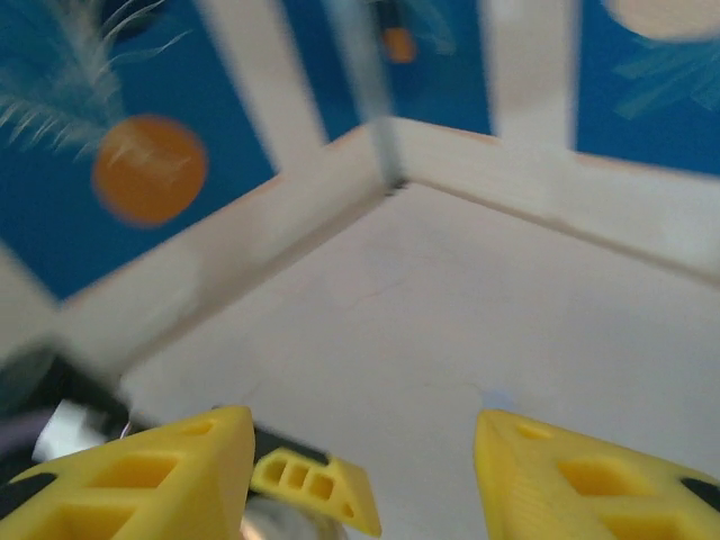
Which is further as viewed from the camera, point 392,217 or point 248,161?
point 392,217

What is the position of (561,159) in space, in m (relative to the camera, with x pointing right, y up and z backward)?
(0.285, 0.154, -0.613)

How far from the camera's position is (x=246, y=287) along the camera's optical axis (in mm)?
803

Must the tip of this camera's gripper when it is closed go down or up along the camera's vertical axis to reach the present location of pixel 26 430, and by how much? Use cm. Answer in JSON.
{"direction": "down", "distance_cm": 3.4}

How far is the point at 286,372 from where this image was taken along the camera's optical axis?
609 mm

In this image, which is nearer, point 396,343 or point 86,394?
point 86,394

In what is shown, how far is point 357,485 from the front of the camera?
20.5 cm

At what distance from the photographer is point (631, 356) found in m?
0.49

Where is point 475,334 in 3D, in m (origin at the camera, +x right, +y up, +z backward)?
(0.151, -0.083, -0.569)

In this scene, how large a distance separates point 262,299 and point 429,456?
0.40m

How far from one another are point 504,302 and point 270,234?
1.479 ft

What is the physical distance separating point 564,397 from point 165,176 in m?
0.63

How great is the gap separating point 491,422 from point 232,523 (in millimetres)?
53

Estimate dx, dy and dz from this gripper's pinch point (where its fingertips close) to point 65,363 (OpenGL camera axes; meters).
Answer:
(-0.157, -0.016, -0.139)

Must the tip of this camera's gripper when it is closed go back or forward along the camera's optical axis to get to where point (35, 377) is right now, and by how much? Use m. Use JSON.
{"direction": "forward", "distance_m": 0.128}

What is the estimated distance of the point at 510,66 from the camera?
0.60m

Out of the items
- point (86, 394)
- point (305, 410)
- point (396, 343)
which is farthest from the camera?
point (396, 343)

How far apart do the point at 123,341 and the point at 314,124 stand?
19.88 inches

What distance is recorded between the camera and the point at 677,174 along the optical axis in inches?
19.82

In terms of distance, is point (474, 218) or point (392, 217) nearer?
point (474, 218)

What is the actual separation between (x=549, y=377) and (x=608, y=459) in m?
0.47

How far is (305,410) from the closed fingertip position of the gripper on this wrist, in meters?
0.48

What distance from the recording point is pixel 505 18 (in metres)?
0.56

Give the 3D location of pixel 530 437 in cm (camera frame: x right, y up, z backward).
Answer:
(3.1, -3.0, -7.8)

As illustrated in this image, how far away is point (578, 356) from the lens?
50.5 cm

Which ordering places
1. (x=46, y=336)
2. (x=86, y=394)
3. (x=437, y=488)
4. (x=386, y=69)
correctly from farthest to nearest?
(x=386, y=69)
(x=46, y=336)
(x=437, y=488)
(x=86, y=394)

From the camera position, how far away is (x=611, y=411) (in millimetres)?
447
